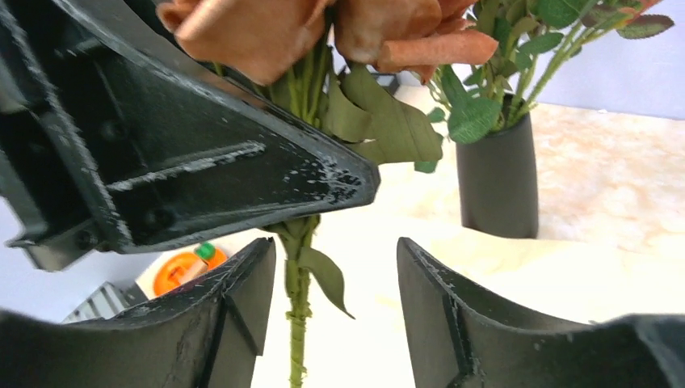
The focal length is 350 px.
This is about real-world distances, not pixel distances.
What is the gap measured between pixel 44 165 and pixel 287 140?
7.1 cm

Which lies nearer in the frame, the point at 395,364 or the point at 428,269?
the point at 428,269

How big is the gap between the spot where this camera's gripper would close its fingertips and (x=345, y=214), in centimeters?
47.6

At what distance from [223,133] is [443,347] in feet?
0.265

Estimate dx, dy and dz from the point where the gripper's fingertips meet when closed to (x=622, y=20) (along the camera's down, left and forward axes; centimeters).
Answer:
(-13.2, -18.1, 6.9)

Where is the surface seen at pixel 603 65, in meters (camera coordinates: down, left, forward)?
(-0.203, -0.405, 0.536)

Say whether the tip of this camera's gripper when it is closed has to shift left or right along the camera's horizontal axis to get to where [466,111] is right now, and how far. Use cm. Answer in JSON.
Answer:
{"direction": "right", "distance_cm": 9.6}

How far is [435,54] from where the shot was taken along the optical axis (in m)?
0.095

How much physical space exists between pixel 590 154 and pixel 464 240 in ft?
0.874

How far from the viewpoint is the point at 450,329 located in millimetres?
76

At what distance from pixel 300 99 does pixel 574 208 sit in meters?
0.507

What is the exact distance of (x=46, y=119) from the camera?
96mm

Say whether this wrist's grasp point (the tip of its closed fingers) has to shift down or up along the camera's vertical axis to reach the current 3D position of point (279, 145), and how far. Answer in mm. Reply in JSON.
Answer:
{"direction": "up", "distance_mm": 35}

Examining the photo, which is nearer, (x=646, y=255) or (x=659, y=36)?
(x=646, y=255)

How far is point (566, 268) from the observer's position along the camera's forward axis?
1.413 ft

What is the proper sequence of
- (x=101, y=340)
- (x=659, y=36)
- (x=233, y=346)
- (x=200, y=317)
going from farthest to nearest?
(x=659, y=36) > (x=233, y=346) > (x=200, y=317) > (x=101, y=340)

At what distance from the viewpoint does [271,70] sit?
0.098 metres

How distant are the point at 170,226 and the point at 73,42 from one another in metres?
0.058

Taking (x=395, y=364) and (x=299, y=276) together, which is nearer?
(x=299, y=276)

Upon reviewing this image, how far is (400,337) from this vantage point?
0.445 metres

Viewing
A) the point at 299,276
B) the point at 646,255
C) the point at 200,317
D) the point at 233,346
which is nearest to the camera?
the point at 200,317

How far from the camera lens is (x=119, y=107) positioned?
0.103 metres

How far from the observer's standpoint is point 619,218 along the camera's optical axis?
454 mm

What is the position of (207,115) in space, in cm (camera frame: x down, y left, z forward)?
(-2.3, 3.8, 9.8)

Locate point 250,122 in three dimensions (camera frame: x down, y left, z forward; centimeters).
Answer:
(-2.1, 2.6, 9.7)

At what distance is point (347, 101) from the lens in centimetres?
10.7

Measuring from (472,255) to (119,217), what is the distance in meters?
0.435
